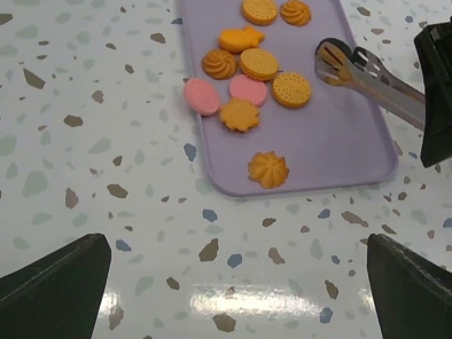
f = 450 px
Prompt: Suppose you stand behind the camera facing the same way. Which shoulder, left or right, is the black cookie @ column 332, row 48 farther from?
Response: left

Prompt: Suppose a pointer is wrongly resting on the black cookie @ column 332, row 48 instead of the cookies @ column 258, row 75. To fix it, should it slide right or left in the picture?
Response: left

